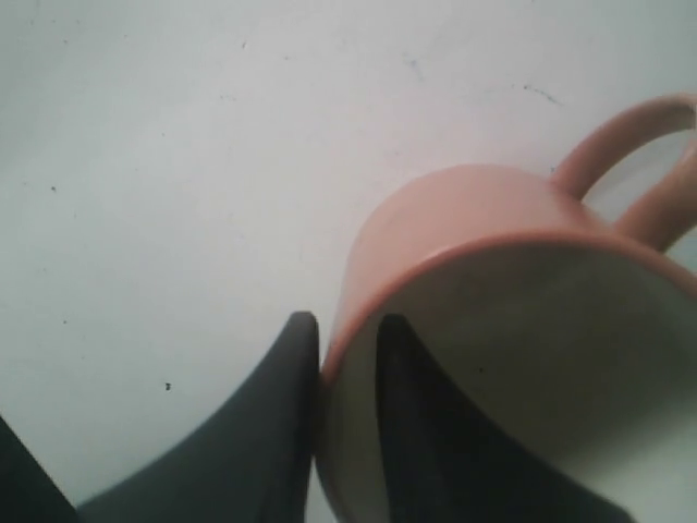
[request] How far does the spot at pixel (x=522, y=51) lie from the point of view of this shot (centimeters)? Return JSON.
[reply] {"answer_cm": 15.8}
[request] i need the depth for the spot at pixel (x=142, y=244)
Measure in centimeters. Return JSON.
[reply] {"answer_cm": 19.3}
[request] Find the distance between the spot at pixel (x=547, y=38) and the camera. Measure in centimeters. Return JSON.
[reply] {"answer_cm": 15.7}
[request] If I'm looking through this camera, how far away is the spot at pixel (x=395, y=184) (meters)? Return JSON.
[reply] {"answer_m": 0.174}
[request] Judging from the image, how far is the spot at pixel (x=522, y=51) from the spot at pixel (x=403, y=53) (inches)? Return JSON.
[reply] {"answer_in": 1.4}
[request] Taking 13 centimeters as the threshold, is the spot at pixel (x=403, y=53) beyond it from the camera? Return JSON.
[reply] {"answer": true}
